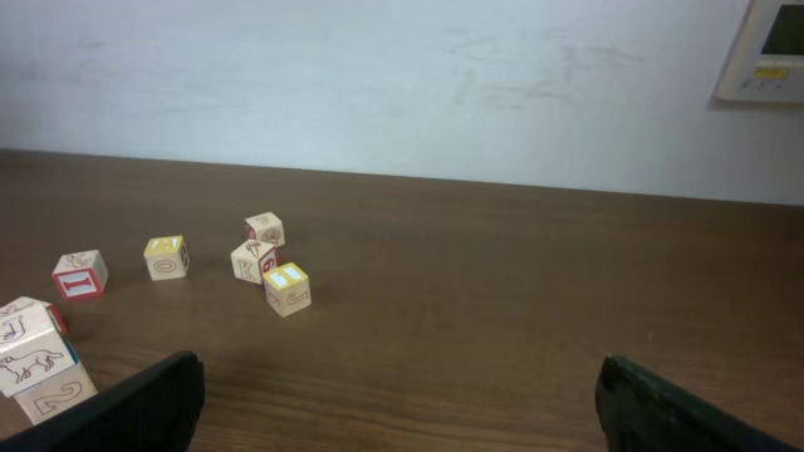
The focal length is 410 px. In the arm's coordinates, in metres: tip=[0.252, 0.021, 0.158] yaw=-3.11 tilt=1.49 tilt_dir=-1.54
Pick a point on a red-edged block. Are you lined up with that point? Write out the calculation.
Red-edged block: pixel (79, 274)
Spot straight below the gripper: below the image
Error right in the image ≈ -0.287 m
Error up in the image ≈ 0.228 m
Image right, in the arm's axes = (cos(yaw), sin(yaw)) = (cos(-3.11), sin(-3.11)) = (-1.000, -0.032)
Image up, in the arm's axes = (-sin(yaw), cos(yaw)) = (0.032, -1.000)
Move = error right × image right + error up × image up = -0.287 × (-1.000, -0.032) + 0.228 × (0.032, -1.000) = (0.294, -0.219) m
Goal = tip + move = (0.252, 0.021) + (0.294, -0.219) = (0.546, -0.198) m
Distance to move = √(0.294² + (-0.219)²) = 0.367 m
Lined up (within 0.02 m)? 0.367 ≥ 0.02, so no
